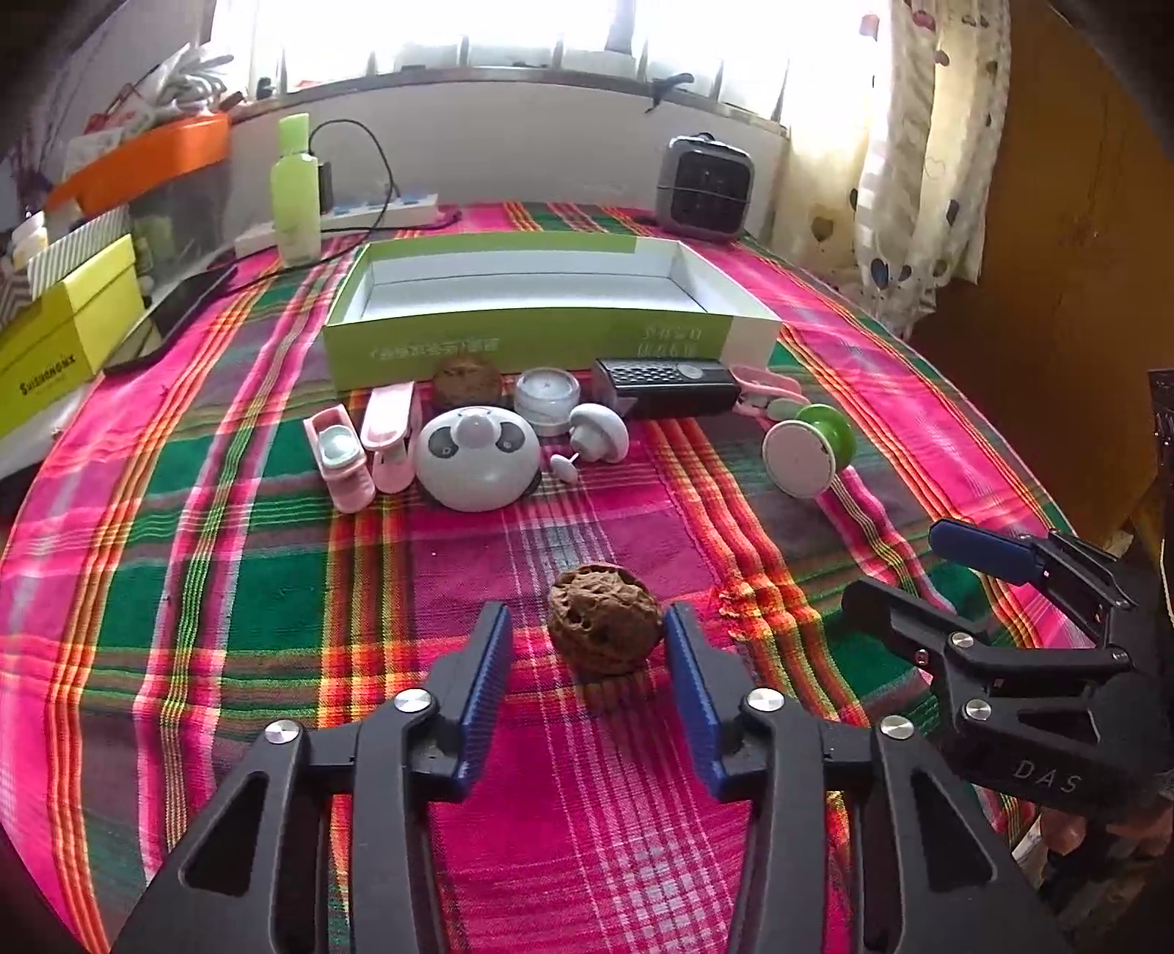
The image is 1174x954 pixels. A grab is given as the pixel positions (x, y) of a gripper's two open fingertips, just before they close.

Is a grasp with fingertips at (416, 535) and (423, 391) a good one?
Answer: Yes

